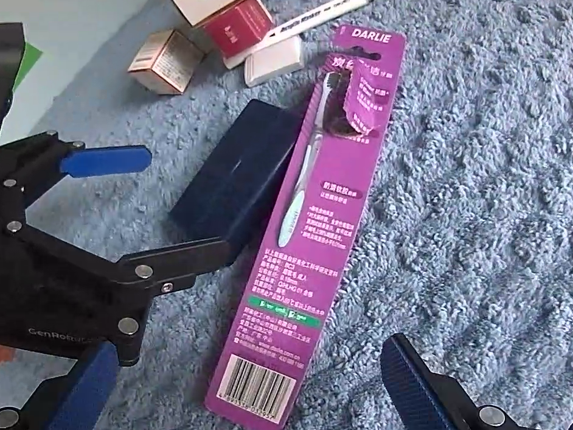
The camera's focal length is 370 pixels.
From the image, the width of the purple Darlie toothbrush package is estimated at 42mm.
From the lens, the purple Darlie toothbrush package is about 176mm away.
